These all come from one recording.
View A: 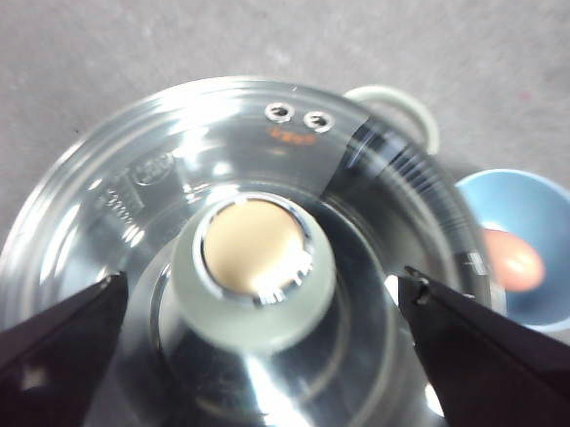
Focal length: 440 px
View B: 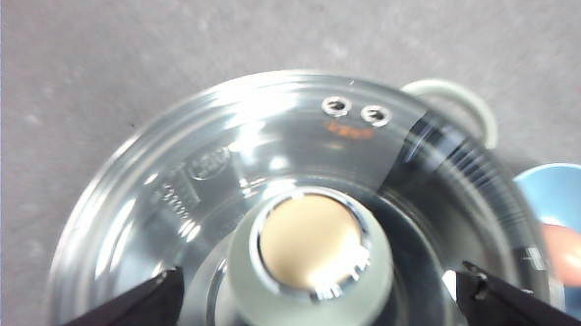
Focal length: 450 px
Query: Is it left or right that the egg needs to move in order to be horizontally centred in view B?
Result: Left
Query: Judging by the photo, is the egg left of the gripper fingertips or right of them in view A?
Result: Right
